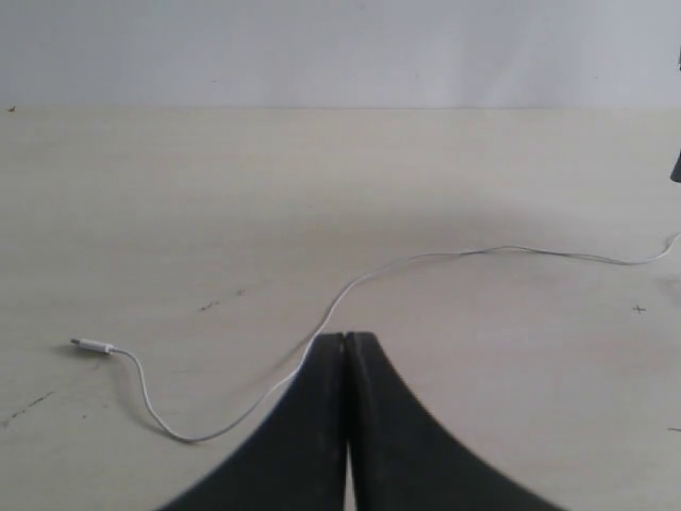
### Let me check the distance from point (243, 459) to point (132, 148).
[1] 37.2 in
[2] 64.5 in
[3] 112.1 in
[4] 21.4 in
[4] 21.4 in

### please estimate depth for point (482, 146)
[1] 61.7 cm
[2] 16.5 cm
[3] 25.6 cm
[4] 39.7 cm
[1] 61.7 cm

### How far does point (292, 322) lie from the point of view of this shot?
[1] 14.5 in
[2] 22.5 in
[1] 14.5 in

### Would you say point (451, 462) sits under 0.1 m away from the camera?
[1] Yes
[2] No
[1] Yes

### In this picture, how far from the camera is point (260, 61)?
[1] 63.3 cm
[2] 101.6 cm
[1] 63.3 cm

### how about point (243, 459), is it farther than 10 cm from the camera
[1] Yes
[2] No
[2] No

